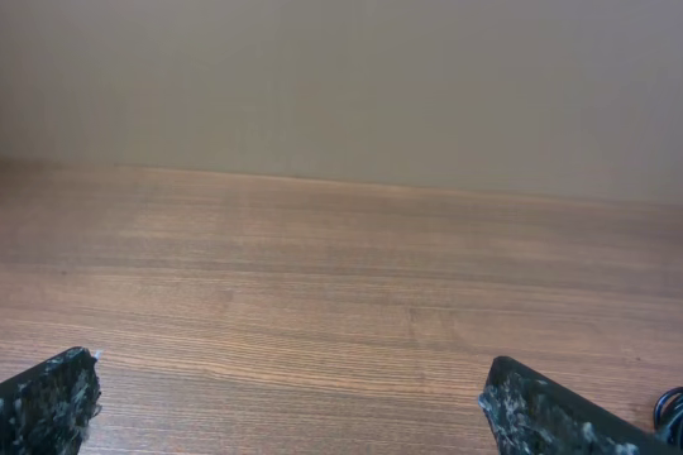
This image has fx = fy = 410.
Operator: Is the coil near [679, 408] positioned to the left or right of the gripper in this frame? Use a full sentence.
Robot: Relative to the gripper, the coil near [679, 408] is on the right.
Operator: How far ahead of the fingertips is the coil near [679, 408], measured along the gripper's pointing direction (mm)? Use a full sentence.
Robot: The along-axis distance from the fingertips to the coil near [679, 408] works out to 124 mm.
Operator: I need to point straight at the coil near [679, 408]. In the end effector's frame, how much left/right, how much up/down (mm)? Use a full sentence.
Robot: The sideways and vertical offset from the gripper's axis to the coil near [679, 408] is 260 mm right and 159 mm down.
